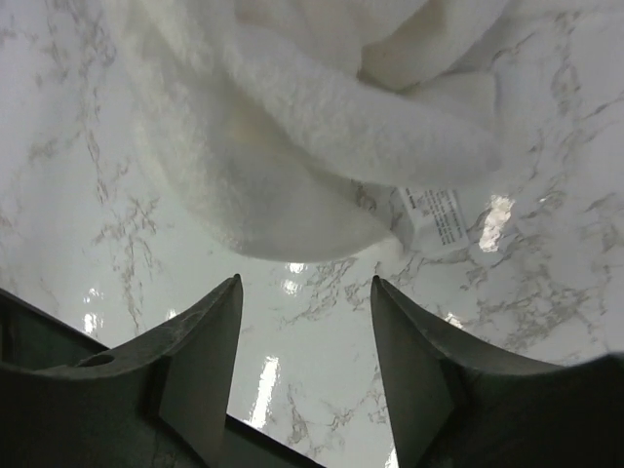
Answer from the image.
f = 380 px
Is the care label at pixel (441, 234) on the left or right of the gripper as seen in the photo?
Answer:
right
How much farther forward along the tool axis is the care label at pixel (441, 234) than the fingertips? I need it in mm. No need to be exact. Number only.
Answer:
58
